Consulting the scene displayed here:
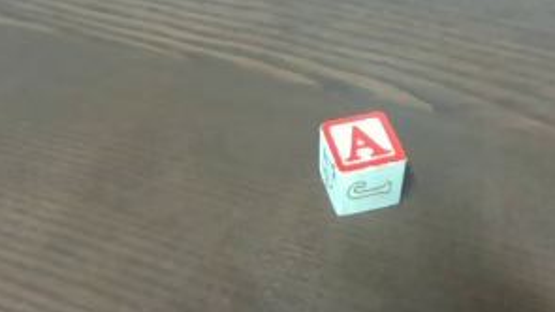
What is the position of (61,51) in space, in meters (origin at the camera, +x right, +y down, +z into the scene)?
(-0.119, -0.058, 0.349)

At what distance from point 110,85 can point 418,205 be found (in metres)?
0.172

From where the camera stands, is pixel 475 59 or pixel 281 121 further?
pixel 475 59

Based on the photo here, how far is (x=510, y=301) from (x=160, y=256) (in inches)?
5.62

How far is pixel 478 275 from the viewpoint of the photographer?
0.243 metres

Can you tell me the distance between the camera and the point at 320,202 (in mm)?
272

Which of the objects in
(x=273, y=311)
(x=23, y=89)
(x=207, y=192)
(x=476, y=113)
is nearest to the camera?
(x=273, y=311)

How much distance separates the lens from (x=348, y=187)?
252mm

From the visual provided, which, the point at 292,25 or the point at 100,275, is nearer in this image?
the point at 100,275

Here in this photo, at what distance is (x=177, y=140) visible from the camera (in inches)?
11.83

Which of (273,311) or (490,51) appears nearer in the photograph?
(273,311)

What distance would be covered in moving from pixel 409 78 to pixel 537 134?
0.073 m

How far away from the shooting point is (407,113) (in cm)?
30.6

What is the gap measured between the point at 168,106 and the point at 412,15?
0.508ft

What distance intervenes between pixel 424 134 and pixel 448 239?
0.203 ft

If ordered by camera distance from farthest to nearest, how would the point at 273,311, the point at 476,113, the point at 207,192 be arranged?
the point at 476,113, the point at 207,192, the point at 273,311

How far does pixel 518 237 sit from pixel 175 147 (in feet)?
0.532

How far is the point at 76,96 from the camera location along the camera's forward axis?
32.4cm

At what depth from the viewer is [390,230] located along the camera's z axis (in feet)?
0.854

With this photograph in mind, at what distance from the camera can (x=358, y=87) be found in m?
0.321

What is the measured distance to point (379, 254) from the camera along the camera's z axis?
0.253 metres

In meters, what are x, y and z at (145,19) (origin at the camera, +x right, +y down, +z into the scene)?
(-0.077, -0.080, 0.367)

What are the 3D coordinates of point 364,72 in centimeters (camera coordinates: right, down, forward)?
(4.7, -4.5, 32.9)
